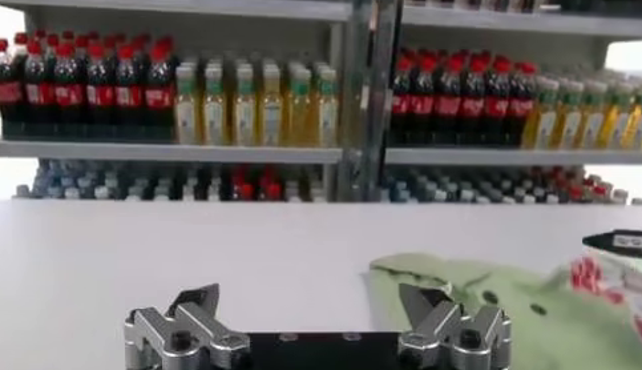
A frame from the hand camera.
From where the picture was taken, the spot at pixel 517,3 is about 118 cm away.
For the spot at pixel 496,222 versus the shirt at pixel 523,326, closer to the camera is the shirt at pixel 523,326.
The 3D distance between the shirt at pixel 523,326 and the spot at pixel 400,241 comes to 18 cm.
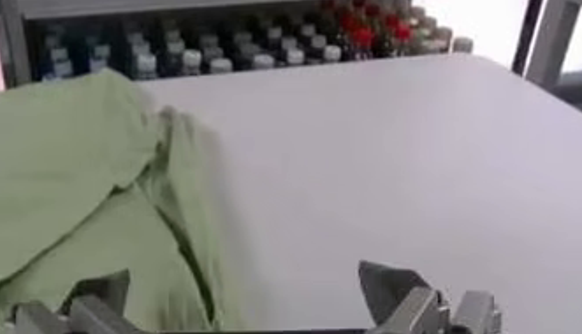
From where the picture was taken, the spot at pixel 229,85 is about 46 cm away.
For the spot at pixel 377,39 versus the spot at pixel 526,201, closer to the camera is the spot at pixel 526,201.
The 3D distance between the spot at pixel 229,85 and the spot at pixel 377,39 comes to 77 cm.
